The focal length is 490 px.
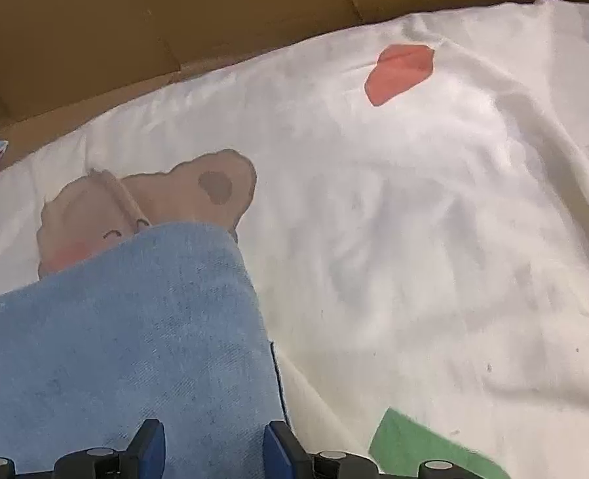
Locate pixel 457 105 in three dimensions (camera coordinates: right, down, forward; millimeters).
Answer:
(109, -91, 306)

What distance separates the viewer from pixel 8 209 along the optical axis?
16.47 inches

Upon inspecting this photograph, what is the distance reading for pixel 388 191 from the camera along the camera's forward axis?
0.28m

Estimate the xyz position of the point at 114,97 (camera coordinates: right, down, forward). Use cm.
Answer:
(-20.2, -17.3, 53.2)

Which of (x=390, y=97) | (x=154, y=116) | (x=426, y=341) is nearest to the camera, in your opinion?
(x=426, y=341)

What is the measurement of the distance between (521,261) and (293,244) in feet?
0.41

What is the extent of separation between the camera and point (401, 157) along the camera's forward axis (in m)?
0.29

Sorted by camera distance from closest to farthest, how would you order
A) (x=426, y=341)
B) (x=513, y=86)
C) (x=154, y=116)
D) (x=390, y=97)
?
1. (x=426, y=341)
2. (x=513, y=86)
3. (x=390, y=97)
4. (x=154, y=116)

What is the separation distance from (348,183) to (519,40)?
7.23 inches

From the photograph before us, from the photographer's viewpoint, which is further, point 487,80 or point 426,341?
point 487,80

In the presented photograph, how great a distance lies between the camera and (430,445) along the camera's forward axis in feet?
0.60

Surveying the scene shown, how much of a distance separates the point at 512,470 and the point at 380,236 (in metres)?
0.14

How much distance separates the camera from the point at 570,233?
0.730ft

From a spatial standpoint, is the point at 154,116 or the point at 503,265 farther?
the point at 154,116

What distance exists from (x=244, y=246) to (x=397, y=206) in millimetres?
93

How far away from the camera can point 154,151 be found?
389 mm

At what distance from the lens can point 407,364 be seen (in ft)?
0.69

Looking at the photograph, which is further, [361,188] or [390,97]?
[390,97]

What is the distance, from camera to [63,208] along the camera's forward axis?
1.256 ft

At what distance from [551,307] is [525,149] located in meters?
0.11

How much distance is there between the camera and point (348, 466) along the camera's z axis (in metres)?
0.09

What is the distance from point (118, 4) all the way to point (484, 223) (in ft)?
1.38

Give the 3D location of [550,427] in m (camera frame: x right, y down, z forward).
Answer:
(0.108, 0.071, 0.171)
